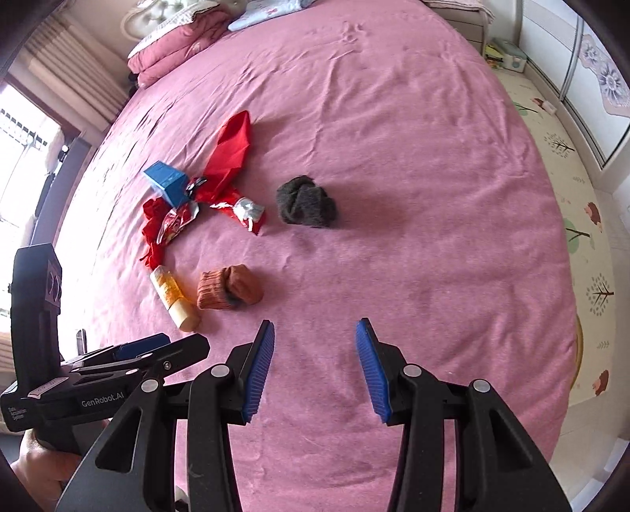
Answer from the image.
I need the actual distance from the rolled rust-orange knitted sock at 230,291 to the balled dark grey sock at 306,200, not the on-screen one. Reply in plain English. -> The vector from the rolled rust-orange knitted sock at 230,291 to the balled dark grey sock at 306,200 has a length of 0.132 m.
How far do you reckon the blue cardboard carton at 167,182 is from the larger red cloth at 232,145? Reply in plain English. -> The estimated distance from the larger red cloth at 232,145 to the blue cardboard carton at 167,182 is 0.132 m.
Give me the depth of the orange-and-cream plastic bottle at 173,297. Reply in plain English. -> The depth of the orange-and-cream plastic bottle at 173,297 is 0.298 m.
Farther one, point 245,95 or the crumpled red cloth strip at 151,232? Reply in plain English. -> Comparing the crumpled red cloth strip at 151,232 and point 245,95, the more distant object is point 245,95.
